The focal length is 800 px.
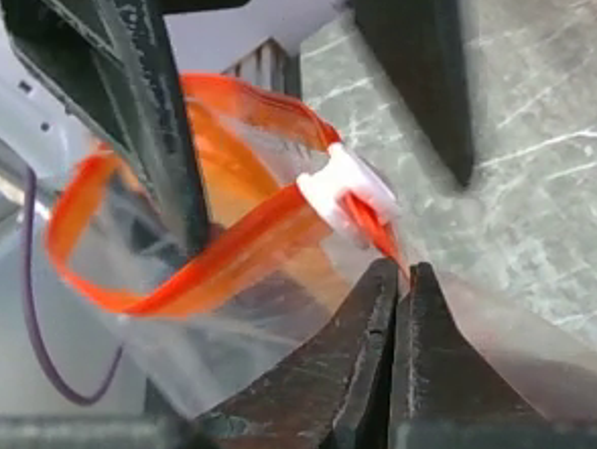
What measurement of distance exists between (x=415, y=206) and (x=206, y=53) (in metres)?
0.411

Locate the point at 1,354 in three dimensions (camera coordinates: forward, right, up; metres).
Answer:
(0.852, -0.289, -0.127)

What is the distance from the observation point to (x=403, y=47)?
179 millimetres

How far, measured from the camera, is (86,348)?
0.739 metres

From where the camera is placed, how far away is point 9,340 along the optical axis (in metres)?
0.860

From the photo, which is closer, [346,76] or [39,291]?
[346,76]

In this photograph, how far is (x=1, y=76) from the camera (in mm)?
514

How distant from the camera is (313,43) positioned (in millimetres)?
802

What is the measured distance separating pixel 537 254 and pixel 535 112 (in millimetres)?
118

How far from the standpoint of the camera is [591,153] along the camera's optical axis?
0.465m

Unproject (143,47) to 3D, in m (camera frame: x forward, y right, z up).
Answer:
(0.146, -0.027, 0.032)

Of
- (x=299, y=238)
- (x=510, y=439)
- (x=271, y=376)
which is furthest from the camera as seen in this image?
(x=299, y=238)

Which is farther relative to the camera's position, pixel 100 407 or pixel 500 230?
pixel 100 407

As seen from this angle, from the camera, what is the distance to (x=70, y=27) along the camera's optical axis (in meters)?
0.192

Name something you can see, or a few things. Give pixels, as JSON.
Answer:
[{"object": "white slider", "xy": [344, 183]}]

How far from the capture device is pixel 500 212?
491 mm

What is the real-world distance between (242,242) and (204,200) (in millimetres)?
11

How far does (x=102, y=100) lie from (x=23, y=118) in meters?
0.373
